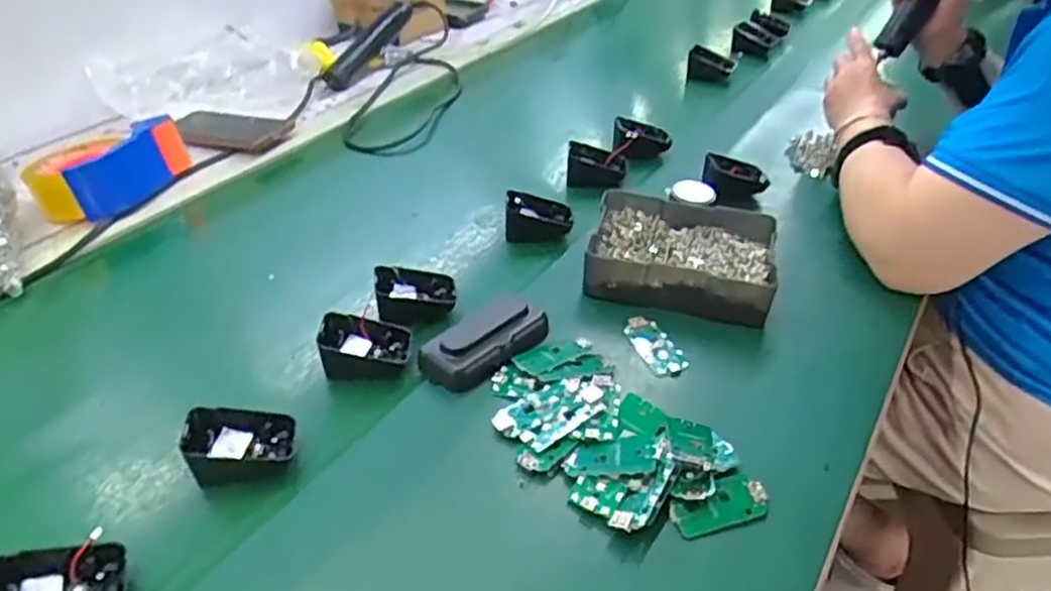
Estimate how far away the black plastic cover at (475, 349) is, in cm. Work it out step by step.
Opposite edges: (428, 380), (537, 307)
Physical span: about 10.2 cm
Span in the image = sqrt((537 - 428)^2 + (380 - 307)^2) = 131 px
Focal length: about 720 px
Depth = focal length * physical span / span in the image = 720 * 10.2 / 131 = 56.1 cm
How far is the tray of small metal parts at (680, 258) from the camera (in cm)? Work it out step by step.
Opposite edges: (587, 245), (778, 281)
Physical span: about 17.4 cm
Span in the image = sqrt((778 - 587)^2 + (281 - 245)^2) = 194 px
Depth = focal length * physical span / span in the image = 720 * 17.4 / 194 = 64.6 cm
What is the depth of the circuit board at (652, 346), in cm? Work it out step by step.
Opposite edges: (628, 318), (679, 375)
Physical span: about 6.1 cm
Span in the image = sqrt((679 - 628)^2 + (375 - 318)^2) = 76 px
Depth = focal length * physical span / span in the image = 720 * 6.1 / 76 = 57.8 cm
